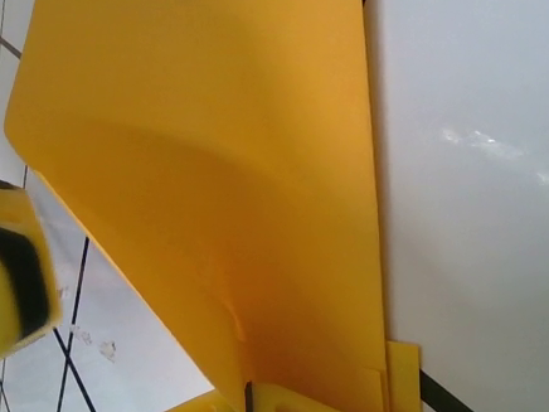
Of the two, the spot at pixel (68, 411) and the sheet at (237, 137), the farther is the spot at pixel (68, 411).
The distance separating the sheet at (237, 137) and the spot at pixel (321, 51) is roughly 2.5 centimetres.
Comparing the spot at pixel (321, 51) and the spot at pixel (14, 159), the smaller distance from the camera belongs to the spot at pixel (321, 51).
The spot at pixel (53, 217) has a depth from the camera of 22.0 centimetres.
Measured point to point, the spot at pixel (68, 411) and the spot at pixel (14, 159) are 15.4 centimetres apart.
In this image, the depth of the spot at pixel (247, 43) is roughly 10.3 centimetres.
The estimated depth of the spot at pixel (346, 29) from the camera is 8.7 centimetres.
